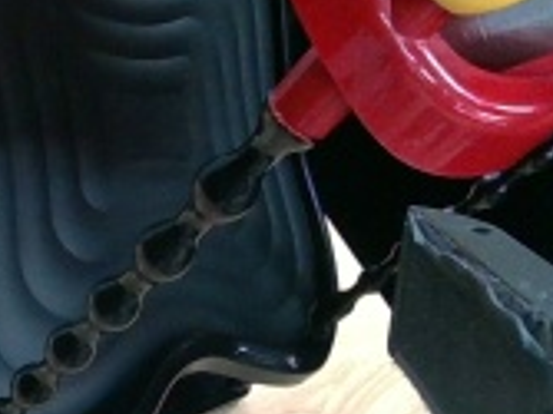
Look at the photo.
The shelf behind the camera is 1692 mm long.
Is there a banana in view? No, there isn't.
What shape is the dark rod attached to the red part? It is a row of rounded, bead-like bulges that taper toward one end.
How far is the spot located at (77, 120) away from pixel (38, 210)? Measure in m. Just the number. 0.051
Pixel (336, 296) or the spot located at (77, 120), farther from camera? pixel (336, 296)
How far is pixel (253, 193) from where the picture was taken? Measure in m. Just the number. 0.179
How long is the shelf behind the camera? The shelf behind the camera is 1692 mm long.
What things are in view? There is a dark ridged surface, a beaded dark rod, a glossy red part, a dark angular block and a bit of pale wood-like surface.
Camera-to-pixel (87, 94) range? Measure in m. Just the number. 0.343
